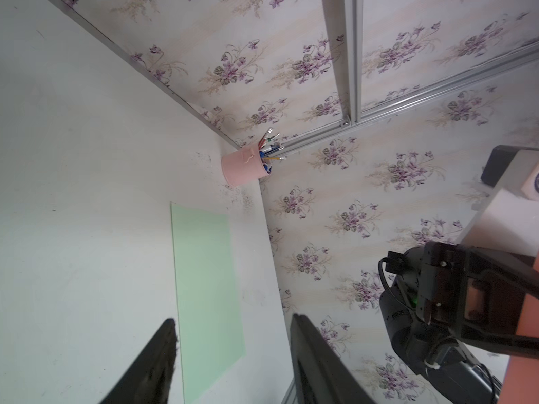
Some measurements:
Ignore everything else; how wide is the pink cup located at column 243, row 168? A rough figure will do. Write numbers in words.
four inches
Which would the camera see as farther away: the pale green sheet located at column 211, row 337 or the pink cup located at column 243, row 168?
the pink cup
